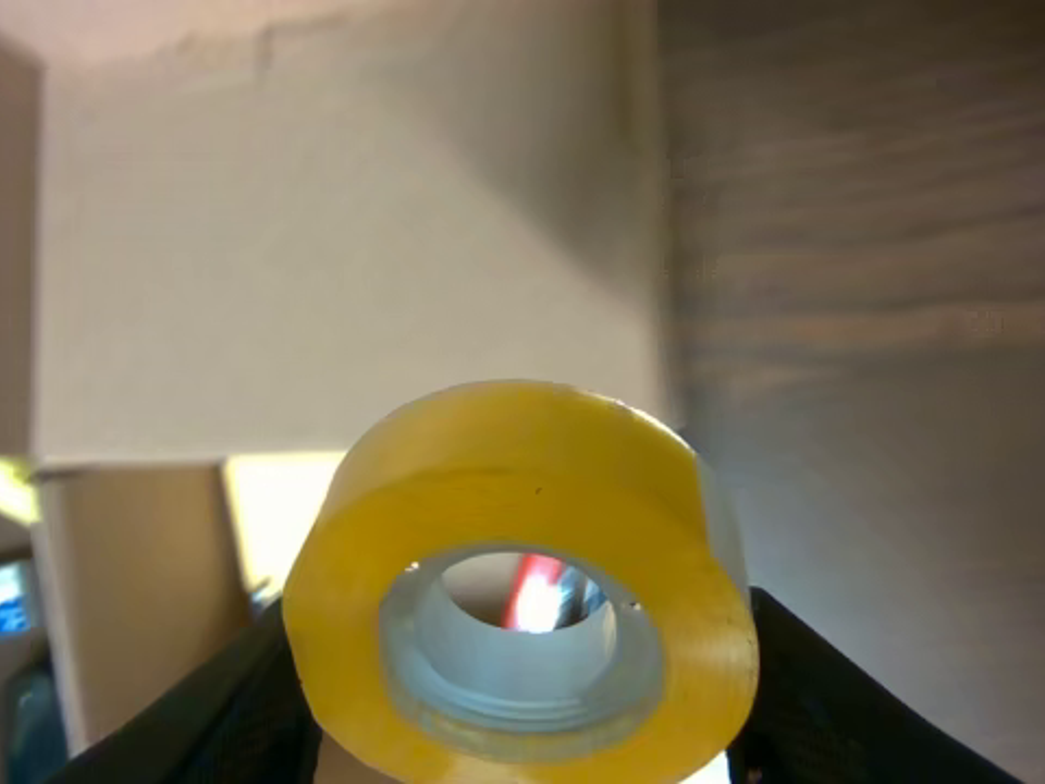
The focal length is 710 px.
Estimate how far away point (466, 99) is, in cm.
27.8
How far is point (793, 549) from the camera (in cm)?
27.5
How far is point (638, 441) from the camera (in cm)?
7.8
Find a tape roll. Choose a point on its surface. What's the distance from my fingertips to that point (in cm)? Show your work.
Where the fingertips would meet: at (510, 648), depth ≈ 9.5 cm
Tape roll: at (506, 464), depth ≈ 7.1 cm
Forward = object depth − fingertip depth = 7.1 − 9.5 = -2.4 cm
Right of the fingertips ≈ 0.0 cm
Down from the fingertips ≈ -2.7 cm
Total distance = √(forward² + right² + down²) = √((-2.4)² + 0.0² + (-2.7)²) = 3.6 cm
